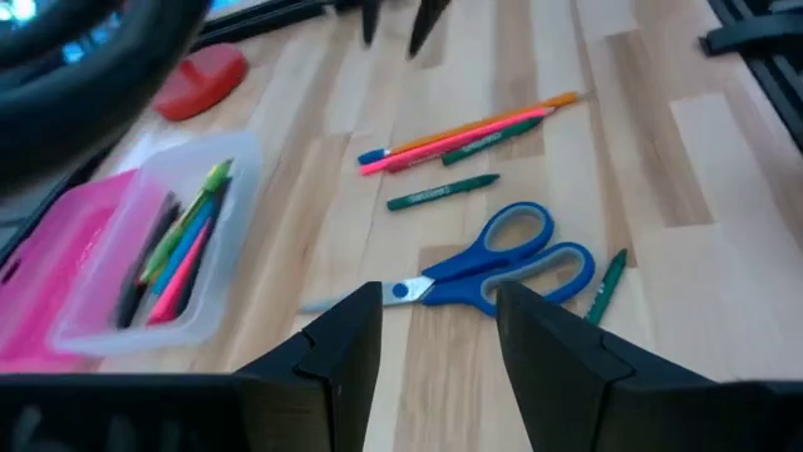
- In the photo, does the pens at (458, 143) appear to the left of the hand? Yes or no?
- no
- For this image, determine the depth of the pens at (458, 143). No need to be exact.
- approximately 336 millimeters
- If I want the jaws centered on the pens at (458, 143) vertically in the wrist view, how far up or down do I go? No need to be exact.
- up: 8 millimeters
